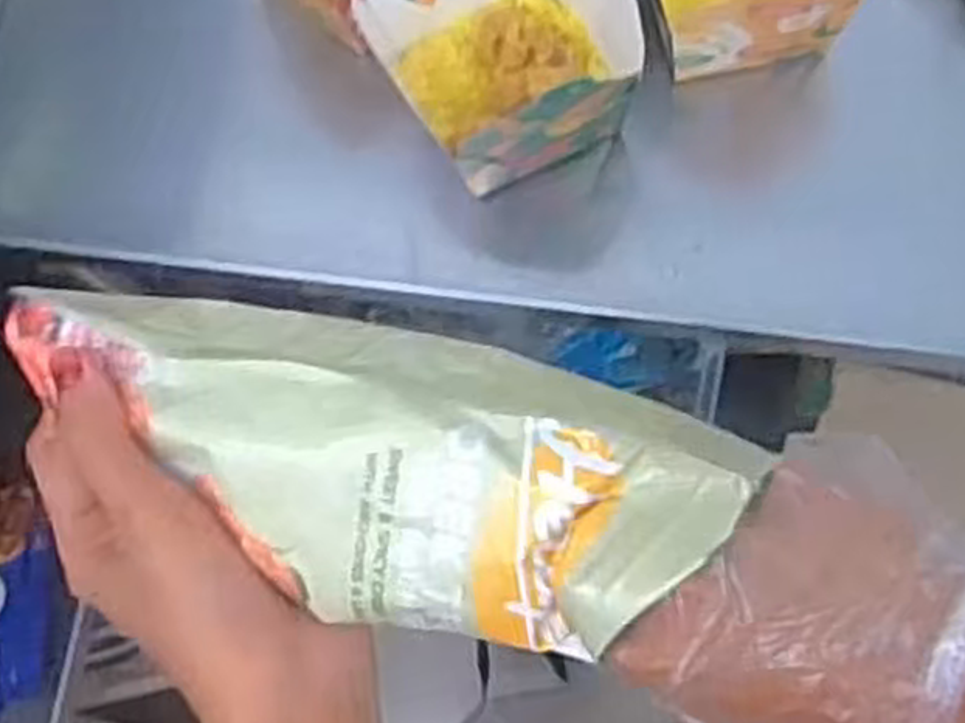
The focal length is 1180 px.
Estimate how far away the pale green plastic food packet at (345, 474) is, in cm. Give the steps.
Edge pixels: (5, 338), (772, 474)
True size ≈ 21.1 cm
Size in the image = √((772 - 5)² + (474 - 338)²) = 779 px
Distance = focal length × true size / size in the image = 1180 × 21.1 / 779 = 32.0 cm
